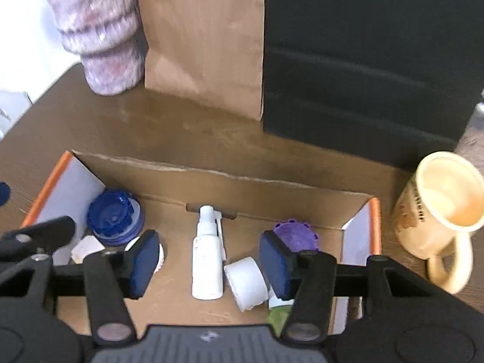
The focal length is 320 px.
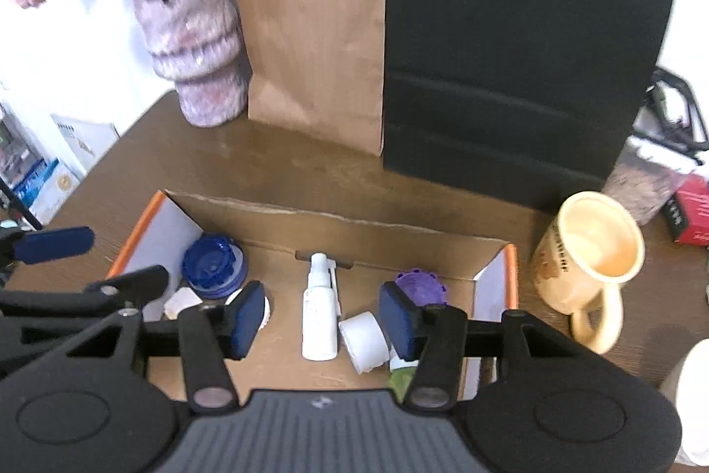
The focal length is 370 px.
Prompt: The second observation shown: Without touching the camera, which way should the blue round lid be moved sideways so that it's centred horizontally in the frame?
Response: Right.

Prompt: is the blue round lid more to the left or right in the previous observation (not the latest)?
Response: Left.

